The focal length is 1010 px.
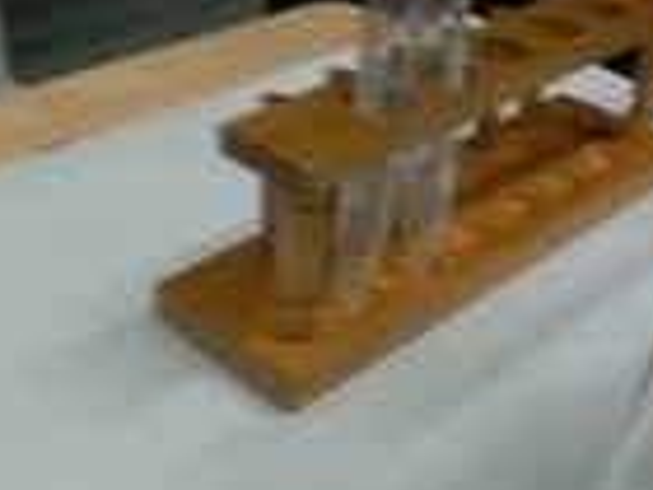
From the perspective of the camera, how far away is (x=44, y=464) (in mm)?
286

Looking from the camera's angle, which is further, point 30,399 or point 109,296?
point 109,296

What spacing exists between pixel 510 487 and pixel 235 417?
8.6cm

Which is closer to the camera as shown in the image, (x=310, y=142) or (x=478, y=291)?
(x=310, y=142)

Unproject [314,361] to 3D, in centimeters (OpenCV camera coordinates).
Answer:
(-0.4, 3.7, 31.2)

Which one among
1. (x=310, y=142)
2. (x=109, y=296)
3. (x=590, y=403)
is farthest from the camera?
(x=109, y=296)

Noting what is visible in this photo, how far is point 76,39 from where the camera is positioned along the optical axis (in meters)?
2.111

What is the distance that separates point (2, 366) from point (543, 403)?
175 millimetres

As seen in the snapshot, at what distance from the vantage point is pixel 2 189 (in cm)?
41.5

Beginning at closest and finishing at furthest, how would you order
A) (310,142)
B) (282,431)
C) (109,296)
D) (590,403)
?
(310,142) < (282,431) < (590,403) < (109,296)

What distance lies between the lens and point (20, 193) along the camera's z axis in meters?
0.413

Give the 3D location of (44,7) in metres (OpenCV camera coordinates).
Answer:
(-0.611, -0.508, 2.241)

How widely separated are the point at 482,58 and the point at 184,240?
0.130 m

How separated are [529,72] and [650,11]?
0.080 meters

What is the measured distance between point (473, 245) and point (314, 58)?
9.59 inches

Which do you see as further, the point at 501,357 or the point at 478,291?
the point at 478,291

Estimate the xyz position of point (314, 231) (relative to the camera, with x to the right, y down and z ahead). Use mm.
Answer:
(-3, -3, 298)

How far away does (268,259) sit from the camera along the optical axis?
350 mm

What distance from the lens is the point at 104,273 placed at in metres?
0.369

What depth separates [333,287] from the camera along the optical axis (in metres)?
0.331

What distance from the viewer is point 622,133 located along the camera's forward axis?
0.449 meters

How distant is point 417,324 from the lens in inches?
13.61

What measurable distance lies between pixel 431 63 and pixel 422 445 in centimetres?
11.4
